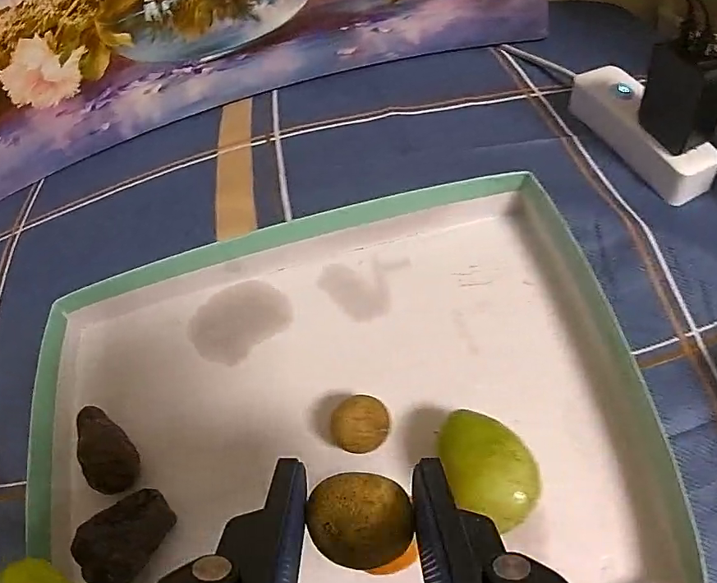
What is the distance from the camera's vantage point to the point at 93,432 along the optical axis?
212 millimetres

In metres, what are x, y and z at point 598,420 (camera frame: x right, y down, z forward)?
(0.110, 0.057, 0.207)

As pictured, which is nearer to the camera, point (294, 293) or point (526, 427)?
point (526, 427)

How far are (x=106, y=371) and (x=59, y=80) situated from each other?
0.269 meters

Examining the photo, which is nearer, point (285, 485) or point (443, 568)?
point (443, 568)

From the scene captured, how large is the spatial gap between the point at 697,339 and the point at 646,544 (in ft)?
0.366

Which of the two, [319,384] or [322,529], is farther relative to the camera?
[319,384]

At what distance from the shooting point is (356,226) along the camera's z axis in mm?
272

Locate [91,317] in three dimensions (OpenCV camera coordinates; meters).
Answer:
(-0.164, 0.013, 0.279)

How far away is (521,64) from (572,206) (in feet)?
0.559

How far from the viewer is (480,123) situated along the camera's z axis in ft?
1.098

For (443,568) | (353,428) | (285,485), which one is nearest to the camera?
(443,568)

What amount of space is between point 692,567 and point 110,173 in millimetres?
460

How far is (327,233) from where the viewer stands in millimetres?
272

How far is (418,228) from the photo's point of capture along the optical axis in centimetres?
27.9

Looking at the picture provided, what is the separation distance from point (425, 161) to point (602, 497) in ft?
0.735

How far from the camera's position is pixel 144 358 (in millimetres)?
264

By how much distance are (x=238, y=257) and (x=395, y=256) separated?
86 millimetres

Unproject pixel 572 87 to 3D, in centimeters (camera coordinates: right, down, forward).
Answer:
(16.8, -16.5, 35.2)

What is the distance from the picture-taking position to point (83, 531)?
7.15 inches

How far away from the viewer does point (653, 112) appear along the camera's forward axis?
26.0cm

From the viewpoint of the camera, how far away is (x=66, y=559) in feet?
0.653

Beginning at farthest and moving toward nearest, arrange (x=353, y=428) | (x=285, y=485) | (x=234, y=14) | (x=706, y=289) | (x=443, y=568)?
(x=234, y=14)
(x=706, y=289)
(x=353, y=428)
(x=285, y=485)
(x=443, y=568)
